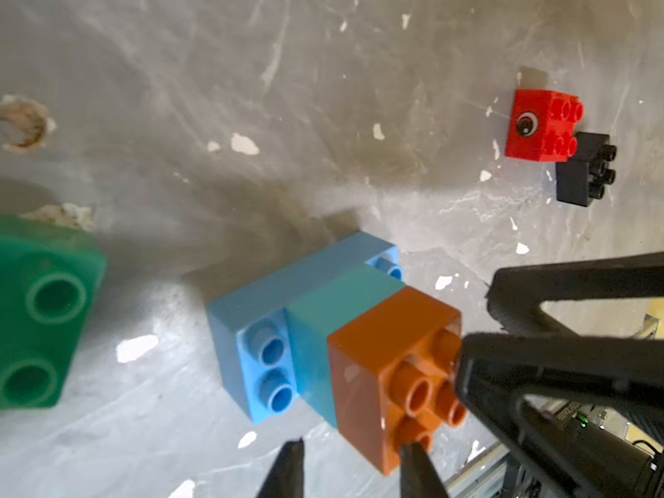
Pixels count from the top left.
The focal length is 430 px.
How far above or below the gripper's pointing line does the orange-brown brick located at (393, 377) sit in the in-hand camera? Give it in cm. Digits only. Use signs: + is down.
-1.2
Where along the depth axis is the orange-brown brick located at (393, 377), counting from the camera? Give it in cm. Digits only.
10.2
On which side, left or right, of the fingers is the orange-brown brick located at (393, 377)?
right
